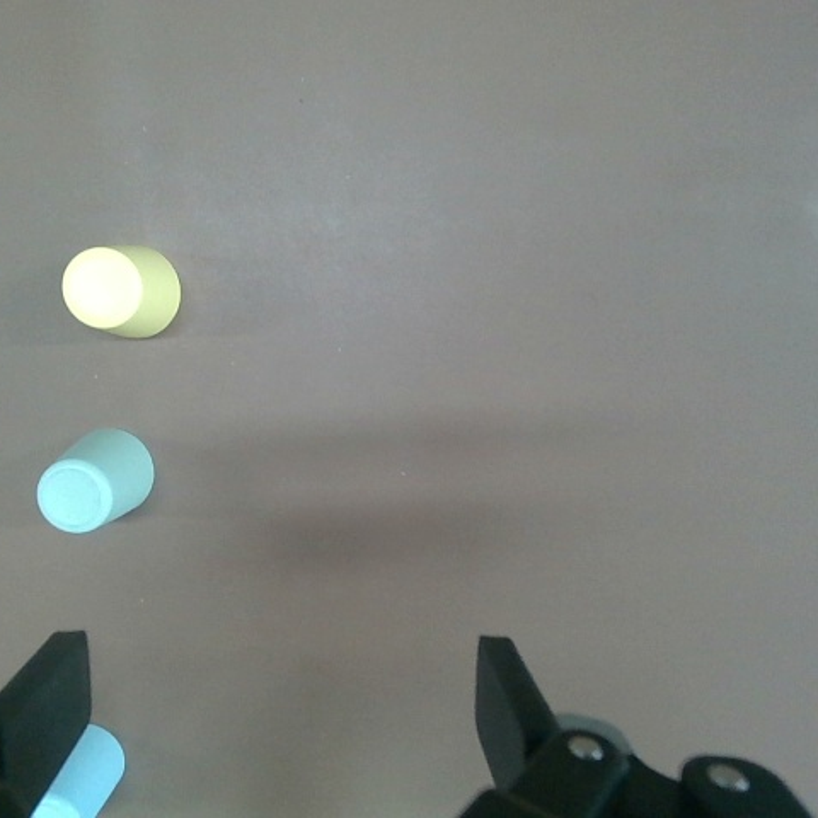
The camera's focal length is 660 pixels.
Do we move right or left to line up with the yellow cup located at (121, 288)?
left
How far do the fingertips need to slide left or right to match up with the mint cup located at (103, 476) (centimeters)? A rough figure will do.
left by 15
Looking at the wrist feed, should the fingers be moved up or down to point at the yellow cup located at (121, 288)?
up
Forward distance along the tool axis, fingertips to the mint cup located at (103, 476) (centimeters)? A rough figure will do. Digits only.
32
